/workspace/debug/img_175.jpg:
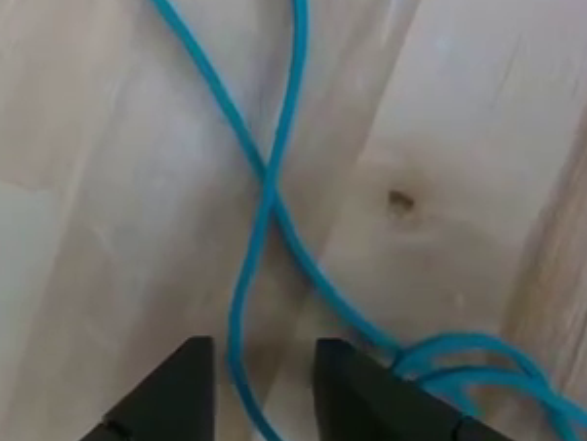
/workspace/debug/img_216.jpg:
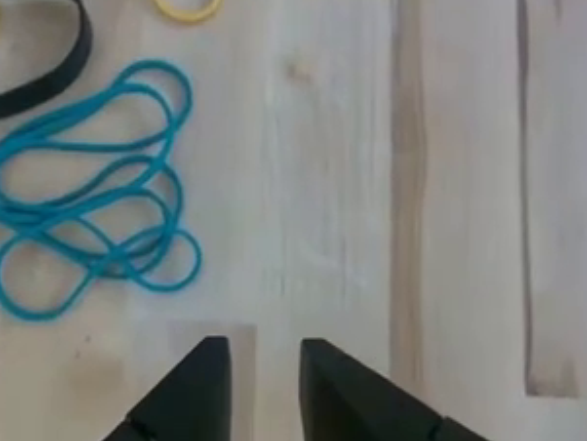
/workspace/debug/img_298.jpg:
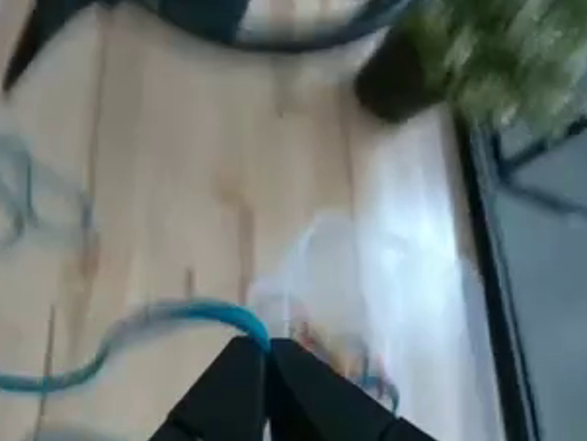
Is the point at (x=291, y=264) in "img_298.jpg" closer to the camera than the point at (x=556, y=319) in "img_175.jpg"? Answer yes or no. No.
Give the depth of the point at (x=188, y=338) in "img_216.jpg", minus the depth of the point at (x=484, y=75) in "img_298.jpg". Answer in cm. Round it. -25
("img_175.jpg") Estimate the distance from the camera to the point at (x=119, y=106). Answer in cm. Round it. 11
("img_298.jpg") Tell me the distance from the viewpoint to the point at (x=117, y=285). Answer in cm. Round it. 37
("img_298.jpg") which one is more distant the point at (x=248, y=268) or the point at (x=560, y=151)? point at (x=560, y=151)
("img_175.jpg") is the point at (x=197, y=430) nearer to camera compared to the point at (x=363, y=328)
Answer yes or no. Yes.
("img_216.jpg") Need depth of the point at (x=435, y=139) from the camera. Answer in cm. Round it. 22
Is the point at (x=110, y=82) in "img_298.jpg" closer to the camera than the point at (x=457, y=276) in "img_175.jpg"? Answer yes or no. No.
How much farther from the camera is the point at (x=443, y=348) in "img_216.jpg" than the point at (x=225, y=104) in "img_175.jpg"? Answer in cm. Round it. 10
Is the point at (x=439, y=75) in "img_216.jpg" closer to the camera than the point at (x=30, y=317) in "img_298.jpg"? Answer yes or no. Yes.
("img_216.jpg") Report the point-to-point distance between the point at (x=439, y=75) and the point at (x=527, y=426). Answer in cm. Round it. 12
